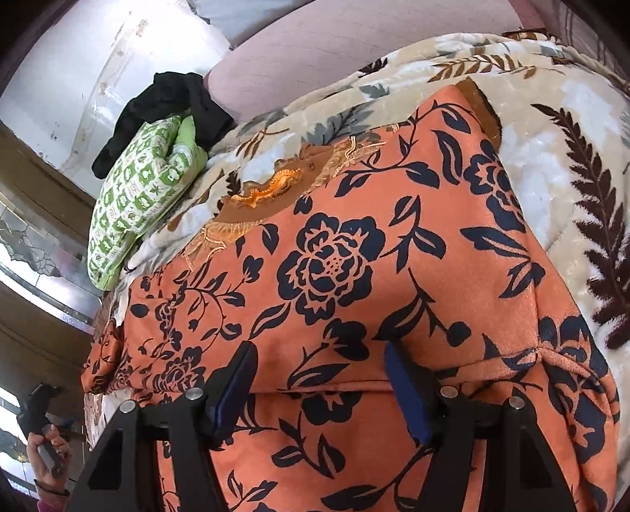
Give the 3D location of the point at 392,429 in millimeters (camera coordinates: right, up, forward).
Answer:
(35, -77, 86)

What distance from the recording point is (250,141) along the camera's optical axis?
0.38 m

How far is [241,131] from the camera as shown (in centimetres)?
41.5

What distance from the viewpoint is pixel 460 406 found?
0.06 metres

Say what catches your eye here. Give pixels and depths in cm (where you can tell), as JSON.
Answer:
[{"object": "black cloth", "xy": [171, 108], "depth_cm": 42.9}, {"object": "green-and-white patterned pillow", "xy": [141, 205], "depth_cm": 40.2}, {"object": "leaf-patterned blanket", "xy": [554, 165]}]

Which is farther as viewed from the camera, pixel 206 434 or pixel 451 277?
pixel 451 277

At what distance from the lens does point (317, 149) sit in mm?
239

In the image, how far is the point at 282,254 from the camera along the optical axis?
17.7 cm

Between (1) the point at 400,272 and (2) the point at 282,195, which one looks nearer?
(1) the point at 400,272

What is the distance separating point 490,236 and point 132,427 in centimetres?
16.1

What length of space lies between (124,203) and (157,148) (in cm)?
13.5

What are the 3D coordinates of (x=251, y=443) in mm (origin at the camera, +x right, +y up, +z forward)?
(-40, -113, 114)

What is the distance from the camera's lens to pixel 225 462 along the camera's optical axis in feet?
0.37

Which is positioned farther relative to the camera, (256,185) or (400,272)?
(256,185)

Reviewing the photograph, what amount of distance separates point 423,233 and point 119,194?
561mm

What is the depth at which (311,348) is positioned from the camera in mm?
126

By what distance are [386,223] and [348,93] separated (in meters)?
0.26

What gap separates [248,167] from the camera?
31.3cm
